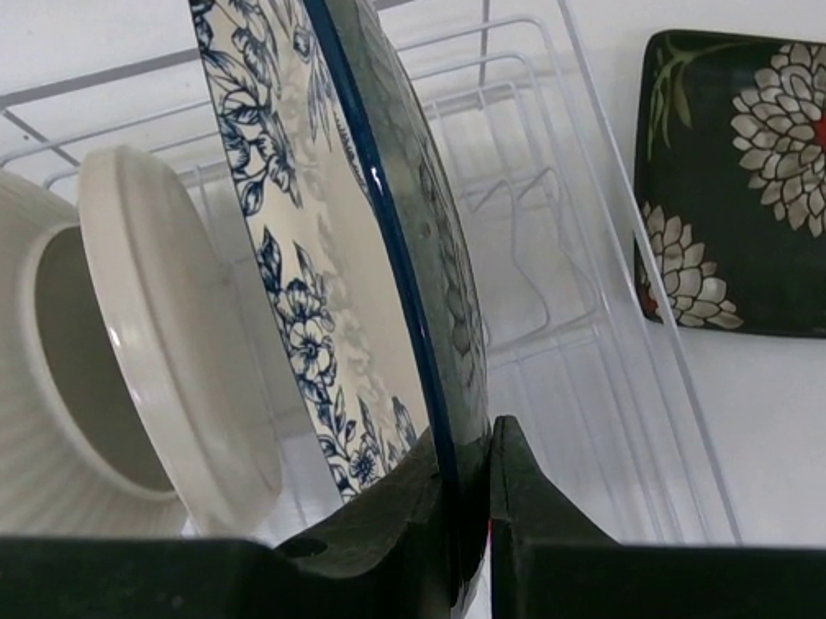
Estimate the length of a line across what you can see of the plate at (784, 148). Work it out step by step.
Real span ≈ 19.3 cm
Edge pixels: (777, 334), (784, 39)
Apparent span = √((784 - 777)² + (334 - 39)²) = 295 px
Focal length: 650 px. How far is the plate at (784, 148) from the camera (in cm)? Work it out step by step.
Depth = focal length × real span / apparent span = 650 × 19.3 / 295 = 42.5 cm
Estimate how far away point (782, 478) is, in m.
0.426
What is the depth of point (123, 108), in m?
0.405
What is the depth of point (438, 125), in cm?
42.0
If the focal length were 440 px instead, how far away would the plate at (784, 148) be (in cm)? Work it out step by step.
Depth = focal length × real span / apparent span = 440 × 19.3 / 295 = 28.8 cm
